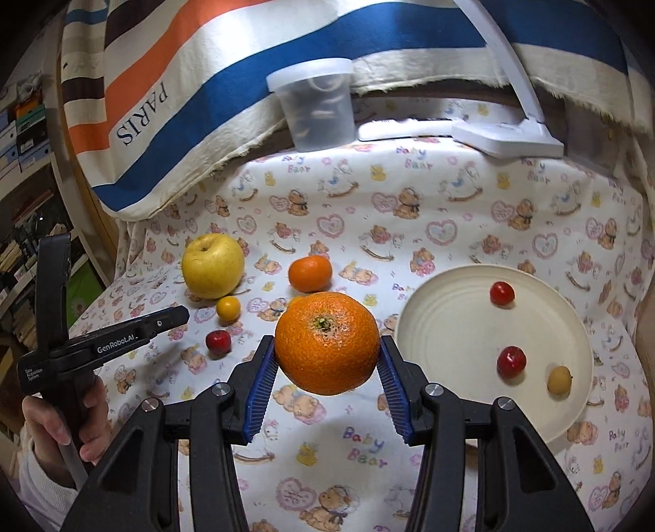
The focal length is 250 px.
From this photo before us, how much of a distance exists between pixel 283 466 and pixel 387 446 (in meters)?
0.076

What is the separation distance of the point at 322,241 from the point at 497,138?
0.240 meters

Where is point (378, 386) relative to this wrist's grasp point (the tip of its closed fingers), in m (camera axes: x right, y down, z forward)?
(0.040, 0.052, 0.057)

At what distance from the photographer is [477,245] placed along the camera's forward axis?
9.69 inches

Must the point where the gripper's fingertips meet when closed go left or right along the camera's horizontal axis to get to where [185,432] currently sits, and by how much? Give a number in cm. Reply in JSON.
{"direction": "left", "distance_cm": 4.8}

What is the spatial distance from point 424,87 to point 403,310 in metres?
0.299

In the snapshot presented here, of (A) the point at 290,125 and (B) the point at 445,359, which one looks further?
(A) the point at 290,125

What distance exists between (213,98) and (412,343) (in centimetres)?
34.2

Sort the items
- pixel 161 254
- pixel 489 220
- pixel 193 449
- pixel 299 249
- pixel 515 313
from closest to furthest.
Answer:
pixel 193 449
pixel 515 313
pixel 489 220
pixel 299 249
pixel 161 254

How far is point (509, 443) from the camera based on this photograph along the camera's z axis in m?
0.045

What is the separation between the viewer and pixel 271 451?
6.03 inches

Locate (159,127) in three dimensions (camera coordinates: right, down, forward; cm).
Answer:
(-24.1, -21.3, 25.3)

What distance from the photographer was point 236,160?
30.2 cm

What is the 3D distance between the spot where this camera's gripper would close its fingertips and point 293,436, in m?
0.096

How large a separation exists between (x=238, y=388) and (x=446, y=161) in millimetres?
248

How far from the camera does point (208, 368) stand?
0.224 meters

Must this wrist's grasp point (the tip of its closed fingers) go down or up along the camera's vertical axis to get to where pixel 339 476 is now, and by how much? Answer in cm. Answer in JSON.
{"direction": "down", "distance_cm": 10.1}

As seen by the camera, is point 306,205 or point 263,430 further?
point 306,205

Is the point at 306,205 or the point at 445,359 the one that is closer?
the point at 445,359

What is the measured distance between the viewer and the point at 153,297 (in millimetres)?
348

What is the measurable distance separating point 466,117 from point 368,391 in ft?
1.135

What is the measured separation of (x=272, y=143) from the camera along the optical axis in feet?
1.061

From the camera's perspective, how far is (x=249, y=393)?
7.8 cm

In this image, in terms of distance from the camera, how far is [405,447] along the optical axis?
141 mm

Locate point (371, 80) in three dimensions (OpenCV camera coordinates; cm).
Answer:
(5.0, -22.6, 22.3)

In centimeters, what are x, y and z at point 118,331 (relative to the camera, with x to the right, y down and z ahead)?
(-14.1, 3.7, 12.3)

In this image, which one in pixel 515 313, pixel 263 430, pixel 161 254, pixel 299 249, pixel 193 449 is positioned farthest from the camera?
pixel 161 254
